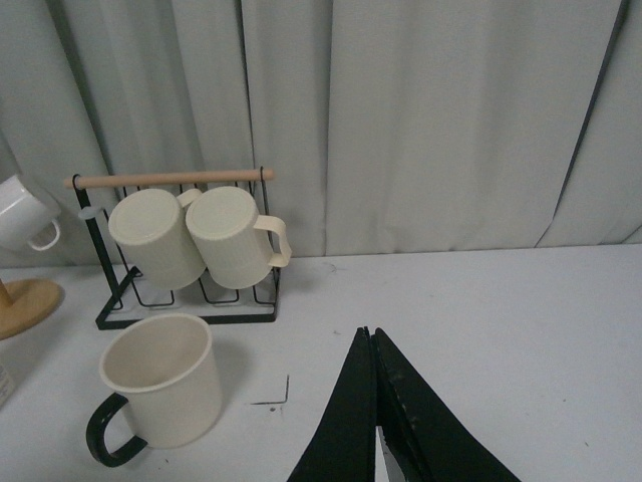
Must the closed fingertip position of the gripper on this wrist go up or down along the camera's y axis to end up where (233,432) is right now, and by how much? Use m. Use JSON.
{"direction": "down", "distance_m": 0.148}

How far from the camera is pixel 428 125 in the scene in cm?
49.1

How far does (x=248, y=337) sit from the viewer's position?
47.0 cm

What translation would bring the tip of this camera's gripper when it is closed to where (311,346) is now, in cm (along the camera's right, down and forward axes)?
(-1.9, 9.2, 35.5)

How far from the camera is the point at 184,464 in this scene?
338 millimetres

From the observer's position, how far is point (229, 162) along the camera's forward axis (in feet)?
1.637

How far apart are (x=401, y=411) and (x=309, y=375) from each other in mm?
365

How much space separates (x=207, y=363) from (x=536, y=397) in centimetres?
31.8

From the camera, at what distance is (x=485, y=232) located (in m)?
0.601

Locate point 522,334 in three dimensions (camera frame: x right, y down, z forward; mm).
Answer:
(236, 105, 467)

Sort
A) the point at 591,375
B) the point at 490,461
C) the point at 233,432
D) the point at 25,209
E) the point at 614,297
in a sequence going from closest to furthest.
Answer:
the point at 490,461 → the point at 233,432 → the point at 591,375 → the point at 25,209 → the point at 614,297

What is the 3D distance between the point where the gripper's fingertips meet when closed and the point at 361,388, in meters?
0.024

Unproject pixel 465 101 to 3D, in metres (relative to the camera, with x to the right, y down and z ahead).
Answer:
(0.174, -0.173, 0.477)

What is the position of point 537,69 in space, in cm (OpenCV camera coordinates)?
(25.0, -20.4, 45.9)

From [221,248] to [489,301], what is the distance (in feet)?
1.145

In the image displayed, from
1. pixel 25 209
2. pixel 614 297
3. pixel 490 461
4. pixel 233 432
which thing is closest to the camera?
pixel 490 461

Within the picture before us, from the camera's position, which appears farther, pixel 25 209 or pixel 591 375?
pixel 25 209

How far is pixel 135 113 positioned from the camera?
457 millimetres

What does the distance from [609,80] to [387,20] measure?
27.7cm

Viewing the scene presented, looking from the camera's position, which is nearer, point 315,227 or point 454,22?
point 454,22

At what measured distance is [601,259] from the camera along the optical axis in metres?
0.602

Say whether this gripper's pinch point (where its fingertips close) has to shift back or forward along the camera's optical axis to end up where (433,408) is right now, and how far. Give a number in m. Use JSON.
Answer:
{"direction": "back", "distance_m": 0.029}

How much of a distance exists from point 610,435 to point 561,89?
0.375 meters

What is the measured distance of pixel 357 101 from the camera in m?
0.466

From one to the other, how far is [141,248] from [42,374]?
18.9 cm

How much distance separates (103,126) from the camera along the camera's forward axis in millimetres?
491
